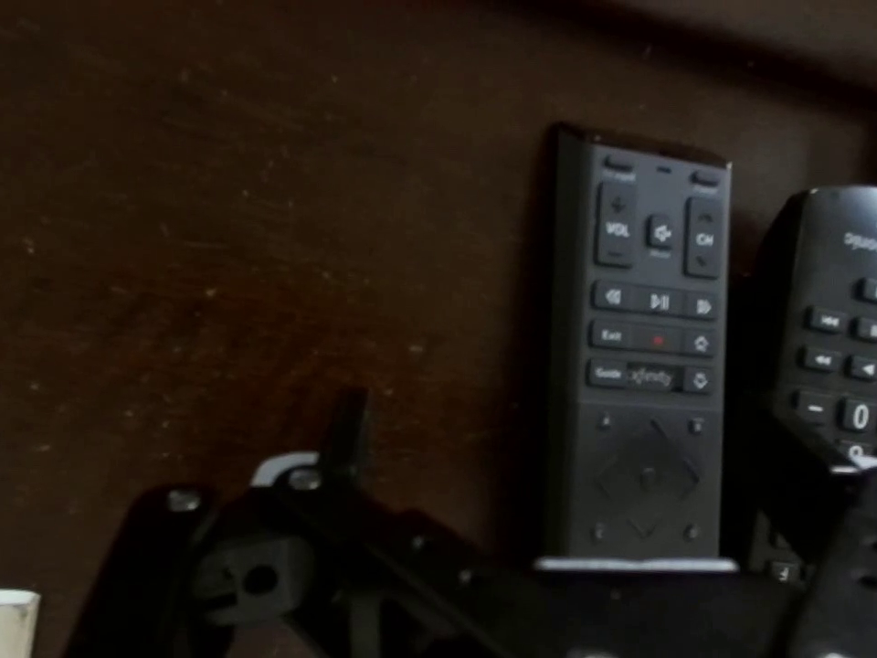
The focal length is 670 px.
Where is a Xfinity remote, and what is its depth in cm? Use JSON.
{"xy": [641, 197], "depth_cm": 16.1}
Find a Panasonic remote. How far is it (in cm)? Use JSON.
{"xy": [840, 307], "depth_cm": 16.8}
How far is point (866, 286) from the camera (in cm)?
16.8
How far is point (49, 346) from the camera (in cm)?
14.2
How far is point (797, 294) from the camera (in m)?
0.166
